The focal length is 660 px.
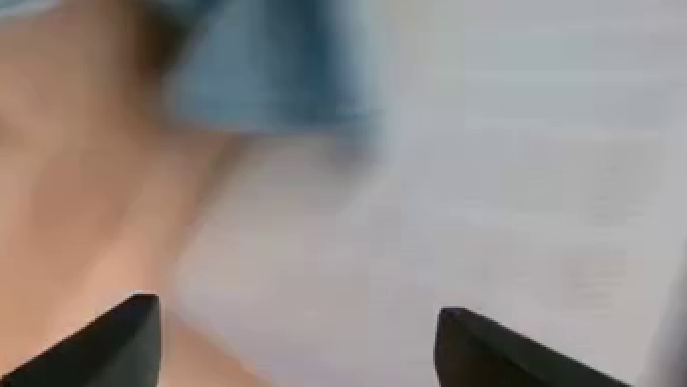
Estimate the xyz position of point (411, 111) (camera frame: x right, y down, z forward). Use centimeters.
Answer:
(2.9, -3.6, 29.8)

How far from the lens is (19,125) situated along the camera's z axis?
9.62 inches

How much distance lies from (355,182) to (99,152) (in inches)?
4.43

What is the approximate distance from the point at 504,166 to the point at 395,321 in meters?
0.073

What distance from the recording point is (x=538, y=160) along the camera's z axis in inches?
10.03

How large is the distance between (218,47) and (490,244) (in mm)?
140

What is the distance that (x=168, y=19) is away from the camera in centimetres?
29.4

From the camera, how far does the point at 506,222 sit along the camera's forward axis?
0.246m

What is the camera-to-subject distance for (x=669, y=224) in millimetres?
221

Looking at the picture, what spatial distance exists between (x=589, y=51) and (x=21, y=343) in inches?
10.02

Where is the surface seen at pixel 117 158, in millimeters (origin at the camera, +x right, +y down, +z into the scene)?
(-100, -16, 279)

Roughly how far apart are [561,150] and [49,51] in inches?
7.93

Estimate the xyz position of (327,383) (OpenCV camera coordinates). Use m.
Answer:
(-0.007, 0.072, 0.246)

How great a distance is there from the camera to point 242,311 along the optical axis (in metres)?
0.274

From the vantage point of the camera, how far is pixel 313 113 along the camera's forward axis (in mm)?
299

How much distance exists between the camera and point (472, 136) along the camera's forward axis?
27.5 cm

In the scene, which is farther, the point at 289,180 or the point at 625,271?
the point at 289,180

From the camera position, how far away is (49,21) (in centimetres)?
24.8

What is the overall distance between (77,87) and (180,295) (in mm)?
104
